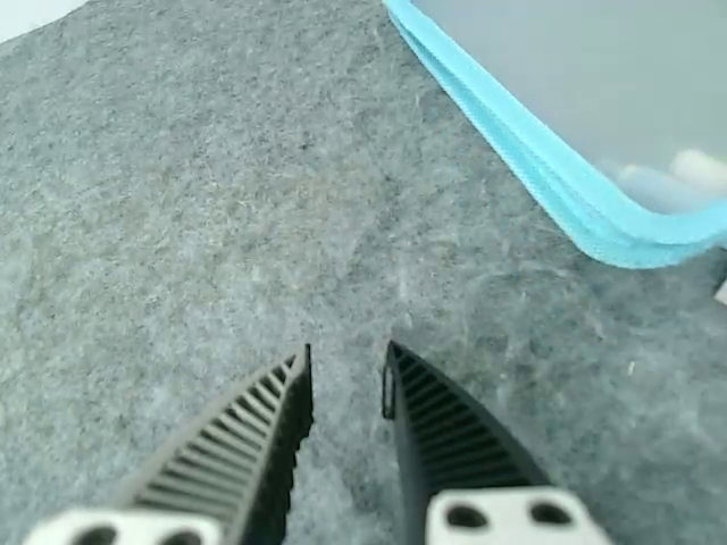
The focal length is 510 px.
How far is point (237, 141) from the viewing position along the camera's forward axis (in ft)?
0.921

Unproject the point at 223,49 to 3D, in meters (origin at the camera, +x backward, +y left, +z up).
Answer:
(-0.330, 0.090, 0.145)

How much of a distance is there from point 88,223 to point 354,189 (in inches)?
6.15

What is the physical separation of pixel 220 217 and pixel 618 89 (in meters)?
0.188

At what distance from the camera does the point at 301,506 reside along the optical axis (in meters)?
0.173

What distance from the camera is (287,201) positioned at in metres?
0.245

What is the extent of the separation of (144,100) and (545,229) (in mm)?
265

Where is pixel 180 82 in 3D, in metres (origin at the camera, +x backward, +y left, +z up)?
(-0.326, 0.116, 0.122)

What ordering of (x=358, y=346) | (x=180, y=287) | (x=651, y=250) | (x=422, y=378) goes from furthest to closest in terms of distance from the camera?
(x=180, y=287) > (x=358, y=346) > (x=651, y=250) > (x=422, y=378)

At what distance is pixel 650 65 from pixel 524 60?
5.2 cm

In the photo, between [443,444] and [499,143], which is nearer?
[443,444]

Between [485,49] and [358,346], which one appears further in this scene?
[485,49]

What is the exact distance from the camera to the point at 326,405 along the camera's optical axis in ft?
0.615

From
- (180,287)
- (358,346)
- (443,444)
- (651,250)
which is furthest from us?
(180,287)

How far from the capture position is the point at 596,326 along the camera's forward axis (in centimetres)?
17.0

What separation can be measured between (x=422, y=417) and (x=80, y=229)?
25.1cm

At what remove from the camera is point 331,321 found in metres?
0.204

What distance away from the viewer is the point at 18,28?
0.428m

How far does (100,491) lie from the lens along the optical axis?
0.662ft

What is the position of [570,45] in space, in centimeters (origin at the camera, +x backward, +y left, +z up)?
(-23.3, -9.4, 10.4)

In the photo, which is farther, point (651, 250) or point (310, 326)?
point (310, 326)

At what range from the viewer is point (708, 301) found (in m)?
0.164

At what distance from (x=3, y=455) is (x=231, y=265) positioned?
128 millimetres
